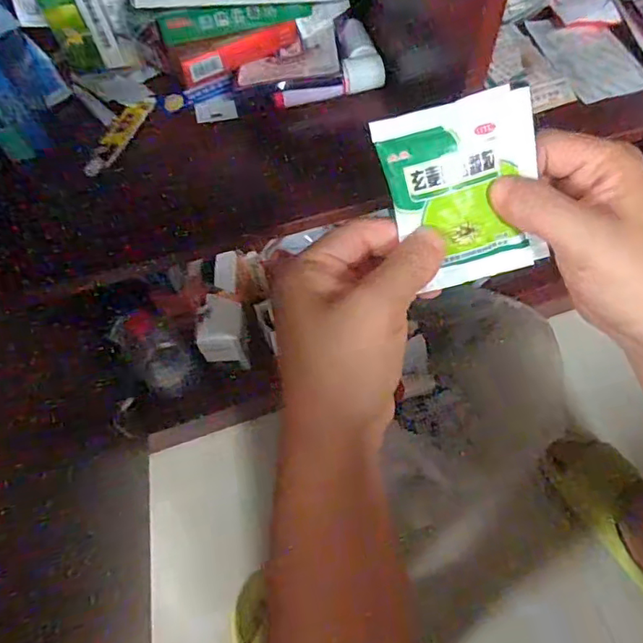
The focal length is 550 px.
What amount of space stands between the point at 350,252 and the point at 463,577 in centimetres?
69.6

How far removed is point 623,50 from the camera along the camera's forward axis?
0.59 metres

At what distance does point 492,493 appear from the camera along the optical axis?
2.645ft

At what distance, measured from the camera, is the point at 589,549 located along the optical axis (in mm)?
752

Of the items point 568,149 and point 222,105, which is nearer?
point 568,149

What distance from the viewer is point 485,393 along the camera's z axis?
2.689ft

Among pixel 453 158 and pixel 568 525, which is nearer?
pixel 453 158

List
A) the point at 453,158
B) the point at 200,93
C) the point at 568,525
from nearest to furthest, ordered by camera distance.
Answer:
the point at 453,158
the point at 200,93
the point at 568,525

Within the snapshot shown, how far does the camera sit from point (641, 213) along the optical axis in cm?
22.4

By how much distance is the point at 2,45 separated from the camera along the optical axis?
1.688ft

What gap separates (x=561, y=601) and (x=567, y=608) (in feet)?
0.04

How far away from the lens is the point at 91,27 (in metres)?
0.55

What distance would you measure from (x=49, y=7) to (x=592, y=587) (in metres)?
0.93

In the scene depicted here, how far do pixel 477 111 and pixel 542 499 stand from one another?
70.9cm

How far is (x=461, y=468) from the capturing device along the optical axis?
0.82m

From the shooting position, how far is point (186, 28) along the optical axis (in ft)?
1.71

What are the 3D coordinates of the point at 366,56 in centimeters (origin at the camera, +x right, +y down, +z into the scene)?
(4.9, -27.6, 55.5)

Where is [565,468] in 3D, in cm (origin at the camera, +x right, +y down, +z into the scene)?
(35.6, 21.0, 78.0)

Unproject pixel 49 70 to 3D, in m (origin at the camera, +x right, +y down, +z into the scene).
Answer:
(-0.275, -0.260, 0.581)

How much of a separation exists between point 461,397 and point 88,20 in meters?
0.66

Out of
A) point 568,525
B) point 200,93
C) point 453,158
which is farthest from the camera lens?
point 568,525

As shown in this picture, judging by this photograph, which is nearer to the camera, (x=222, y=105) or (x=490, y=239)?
(x=490, y=239)

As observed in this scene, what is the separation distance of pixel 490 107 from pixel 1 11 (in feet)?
1.71
